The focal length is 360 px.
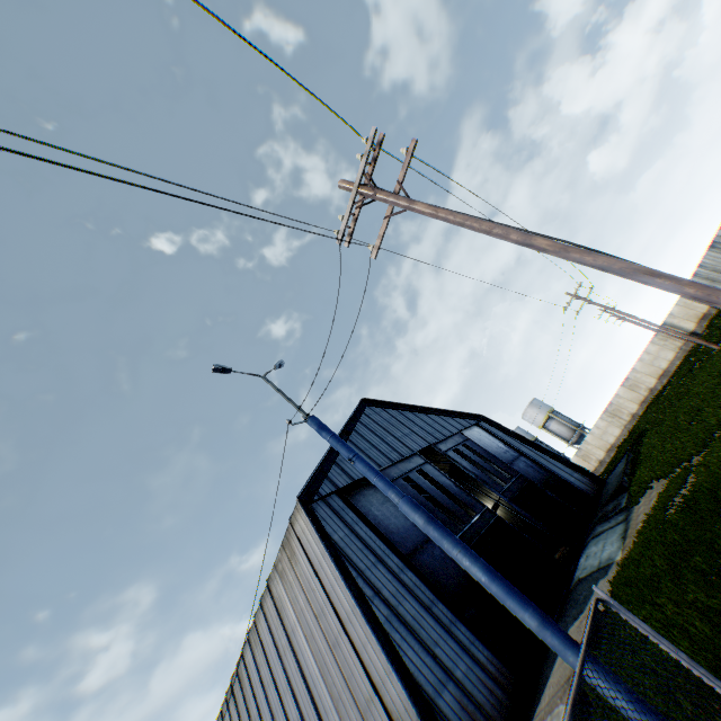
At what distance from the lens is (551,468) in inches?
1181

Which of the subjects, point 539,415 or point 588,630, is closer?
point 588,630

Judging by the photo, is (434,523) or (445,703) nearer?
(434,523)

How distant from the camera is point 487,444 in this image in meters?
29.9

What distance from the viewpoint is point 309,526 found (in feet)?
52.2

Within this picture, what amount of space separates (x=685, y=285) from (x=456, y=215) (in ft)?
11.1

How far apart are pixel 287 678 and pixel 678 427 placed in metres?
23.5

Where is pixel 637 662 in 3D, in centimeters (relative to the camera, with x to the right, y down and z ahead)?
(632, 692, 824)

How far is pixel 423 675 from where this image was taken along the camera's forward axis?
12000 mm

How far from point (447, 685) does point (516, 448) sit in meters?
21.6

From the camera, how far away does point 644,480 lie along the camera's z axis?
19.4m

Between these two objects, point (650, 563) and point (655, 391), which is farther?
point (655, 391)

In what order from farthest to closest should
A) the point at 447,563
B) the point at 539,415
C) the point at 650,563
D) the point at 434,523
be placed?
the point at 539,415, the point at 447,563, the point at 650,563, the point at 434,523

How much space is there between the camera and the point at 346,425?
81.0ft

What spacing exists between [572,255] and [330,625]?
51.5 ft

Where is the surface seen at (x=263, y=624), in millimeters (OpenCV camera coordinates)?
(-5077, 13763, 18781)

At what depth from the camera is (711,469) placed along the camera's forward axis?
448 inches

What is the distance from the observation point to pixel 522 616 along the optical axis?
517cm

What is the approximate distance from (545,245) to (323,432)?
5289 millimetres

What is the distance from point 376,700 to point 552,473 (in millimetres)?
22377

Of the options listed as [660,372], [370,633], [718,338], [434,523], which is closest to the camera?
[434,523]

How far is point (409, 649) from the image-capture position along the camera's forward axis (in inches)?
497

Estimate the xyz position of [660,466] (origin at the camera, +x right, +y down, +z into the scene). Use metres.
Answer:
(15.13, 5.37, 18.17)
